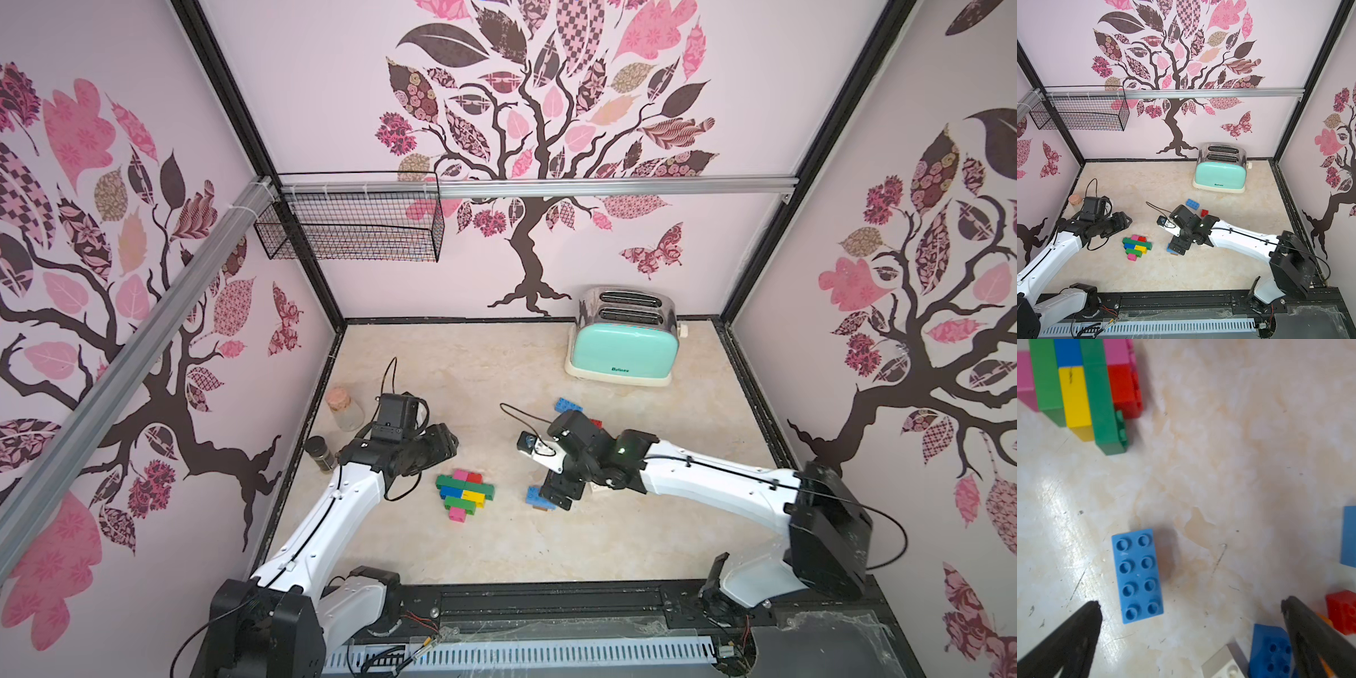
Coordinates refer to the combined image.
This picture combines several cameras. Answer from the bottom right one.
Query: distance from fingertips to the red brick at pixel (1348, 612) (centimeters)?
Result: 19.6 cm
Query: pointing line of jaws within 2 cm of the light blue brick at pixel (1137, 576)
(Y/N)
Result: N
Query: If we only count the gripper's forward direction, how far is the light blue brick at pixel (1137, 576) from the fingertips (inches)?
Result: 1.8 in
